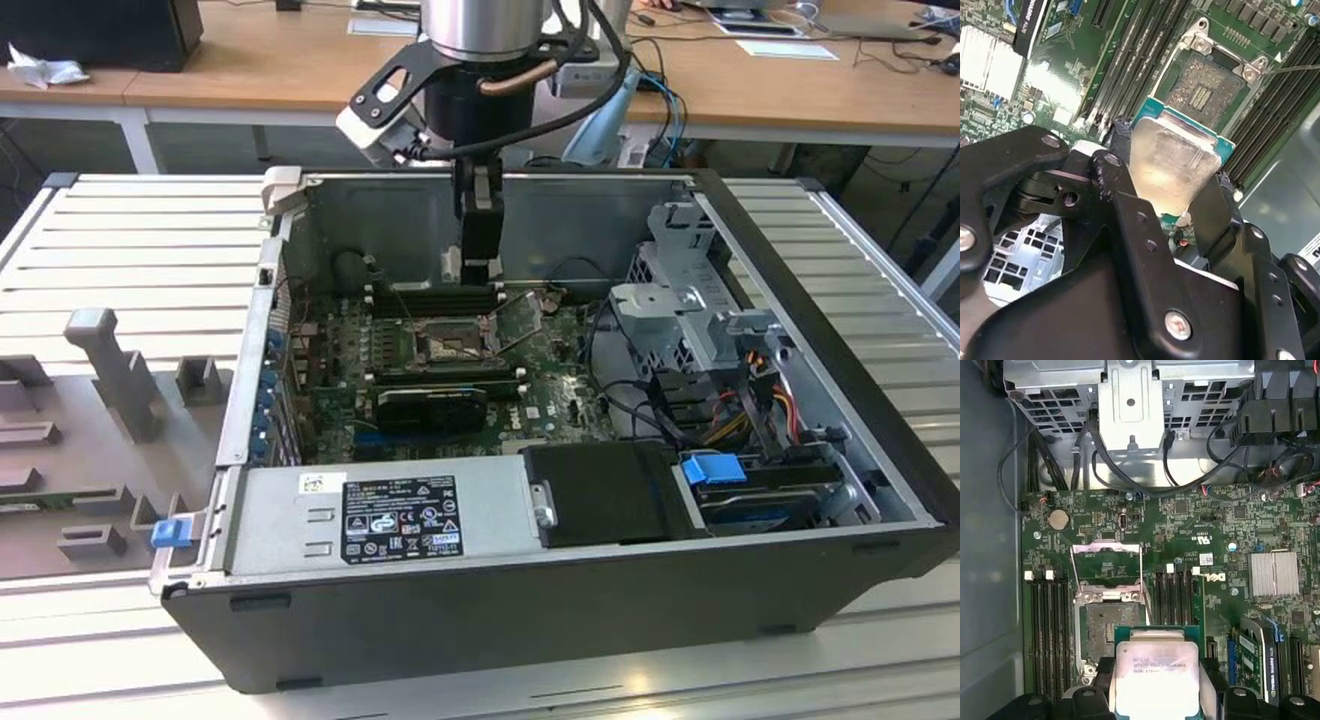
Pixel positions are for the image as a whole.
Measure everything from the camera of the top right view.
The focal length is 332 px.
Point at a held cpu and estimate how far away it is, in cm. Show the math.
Position in the image: (1173, 157)
Endpoints: (1131, 140), (1204, 183)
Size in the image = √((1204 − 1131)² + (183 − 140)²) = 85 px
Physical size ≈ 3.9 cm
Distance = focal length × physical size ÷ size in the image = 332 × 3.9 ÷ 85 = 15.2 cm
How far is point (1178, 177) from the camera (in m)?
0.148
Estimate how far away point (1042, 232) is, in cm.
36.5
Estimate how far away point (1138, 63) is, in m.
0.255
